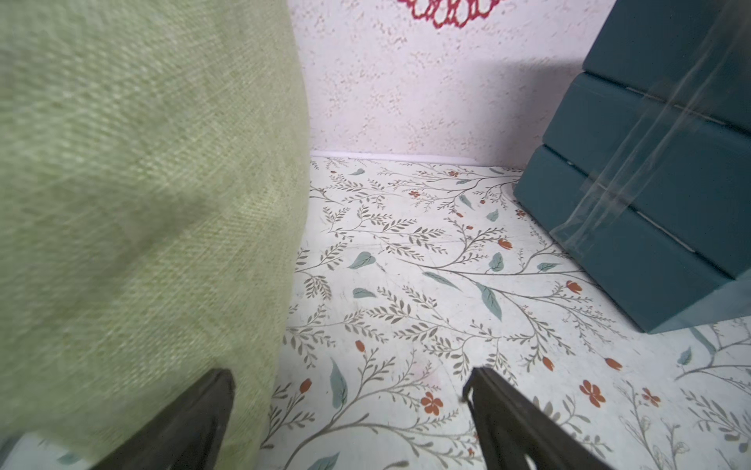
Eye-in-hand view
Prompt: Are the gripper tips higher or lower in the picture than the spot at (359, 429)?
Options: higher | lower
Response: higher

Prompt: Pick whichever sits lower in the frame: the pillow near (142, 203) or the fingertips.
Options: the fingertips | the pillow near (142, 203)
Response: the fingertips

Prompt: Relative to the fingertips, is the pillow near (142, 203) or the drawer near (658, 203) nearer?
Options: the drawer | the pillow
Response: the pillow

